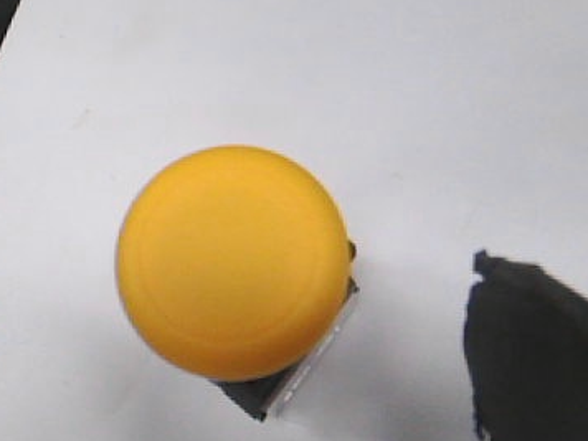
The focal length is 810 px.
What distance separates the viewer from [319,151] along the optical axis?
0.21 m

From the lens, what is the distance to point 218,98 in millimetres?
220

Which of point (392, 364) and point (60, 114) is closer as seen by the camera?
point (392, 364)

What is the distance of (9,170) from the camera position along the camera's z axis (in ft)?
0.71

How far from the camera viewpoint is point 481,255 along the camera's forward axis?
20.4 cm

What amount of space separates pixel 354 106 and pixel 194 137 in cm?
4.4

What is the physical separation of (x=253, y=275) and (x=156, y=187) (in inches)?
0.89

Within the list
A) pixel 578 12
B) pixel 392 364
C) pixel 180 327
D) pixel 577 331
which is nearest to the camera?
pixel 577 331

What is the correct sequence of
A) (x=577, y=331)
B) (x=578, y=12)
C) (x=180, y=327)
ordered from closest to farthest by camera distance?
1. (x=577, y=331)
2. (x=180, y=327)
3. (x=578, y=12)

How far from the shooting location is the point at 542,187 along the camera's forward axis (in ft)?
0.68

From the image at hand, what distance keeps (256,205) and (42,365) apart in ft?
0.32

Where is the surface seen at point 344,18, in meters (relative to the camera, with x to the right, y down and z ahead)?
(0.014, -0.057, 0.225)

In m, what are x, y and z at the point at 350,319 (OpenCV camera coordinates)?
(0.014, 0.024, 0.202)

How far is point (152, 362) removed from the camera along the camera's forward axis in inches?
7.92

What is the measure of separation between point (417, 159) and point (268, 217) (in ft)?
0.29

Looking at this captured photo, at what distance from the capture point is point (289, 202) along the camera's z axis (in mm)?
132

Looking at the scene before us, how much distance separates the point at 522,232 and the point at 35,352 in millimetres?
124

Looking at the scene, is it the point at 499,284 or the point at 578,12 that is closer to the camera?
the point at 499,284

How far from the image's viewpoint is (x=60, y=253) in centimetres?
21.0

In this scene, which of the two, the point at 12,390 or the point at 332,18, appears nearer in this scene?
the point at 12,390

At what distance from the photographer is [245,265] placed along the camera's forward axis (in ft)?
0.42

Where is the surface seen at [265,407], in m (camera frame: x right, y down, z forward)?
(-0.006, 0.037, 0.169)

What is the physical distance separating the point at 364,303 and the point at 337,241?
0.243ft
